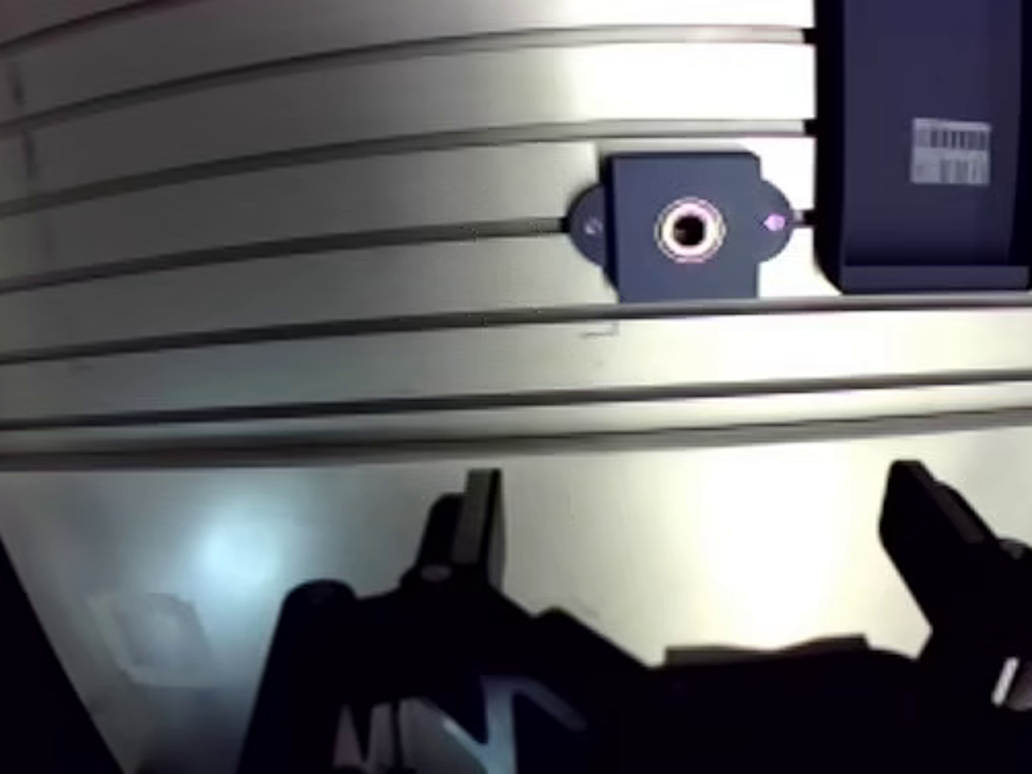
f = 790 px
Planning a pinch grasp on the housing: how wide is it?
77 mm
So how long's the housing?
125 mm
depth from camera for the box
401 mm
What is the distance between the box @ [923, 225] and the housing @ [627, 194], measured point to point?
172 mm
